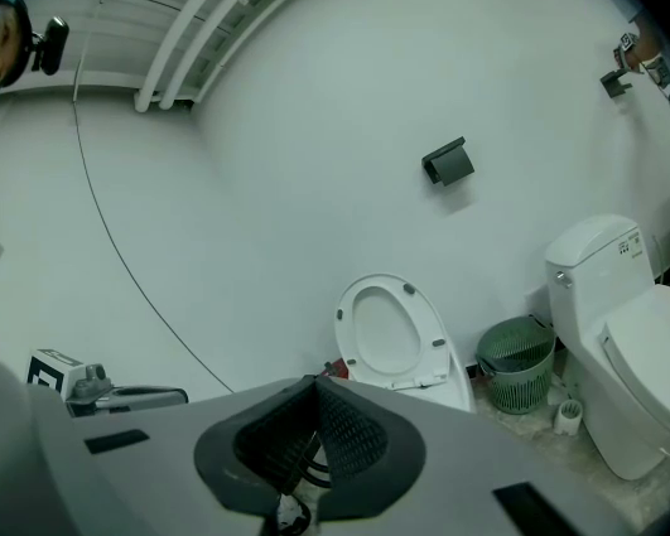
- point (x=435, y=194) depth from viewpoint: 761 mm.
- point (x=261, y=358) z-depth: 913 mm.
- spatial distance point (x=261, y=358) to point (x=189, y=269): 605 mm.
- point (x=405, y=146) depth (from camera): 751 mm.
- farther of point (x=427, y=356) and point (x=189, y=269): Point (x=189, y=269).
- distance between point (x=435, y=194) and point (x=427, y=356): 642 mm.
